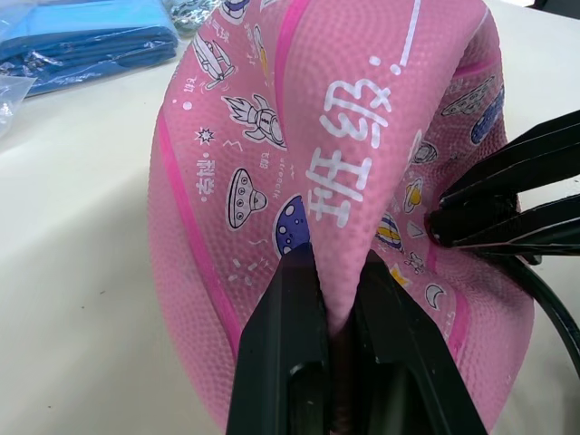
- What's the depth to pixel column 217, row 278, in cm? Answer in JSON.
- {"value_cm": 10.2}
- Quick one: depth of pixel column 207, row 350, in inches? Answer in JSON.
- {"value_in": 3.8}
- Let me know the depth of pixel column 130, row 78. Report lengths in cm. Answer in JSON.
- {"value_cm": 38.8}
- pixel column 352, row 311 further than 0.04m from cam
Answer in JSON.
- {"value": true}
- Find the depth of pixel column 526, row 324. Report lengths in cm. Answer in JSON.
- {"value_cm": 13.2}
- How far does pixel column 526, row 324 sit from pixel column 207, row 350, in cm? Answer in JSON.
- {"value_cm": 11.6}
